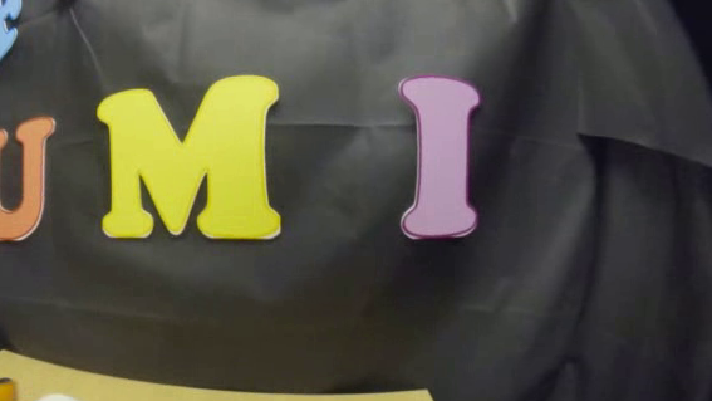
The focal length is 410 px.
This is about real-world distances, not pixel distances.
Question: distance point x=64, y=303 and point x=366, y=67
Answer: 32.5 inches

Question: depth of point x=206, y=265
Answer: 28.0 inches

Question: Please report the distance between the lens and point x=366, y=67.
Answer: 28.9 inches

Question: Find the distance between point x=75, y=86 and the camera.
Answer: 27.8 inches

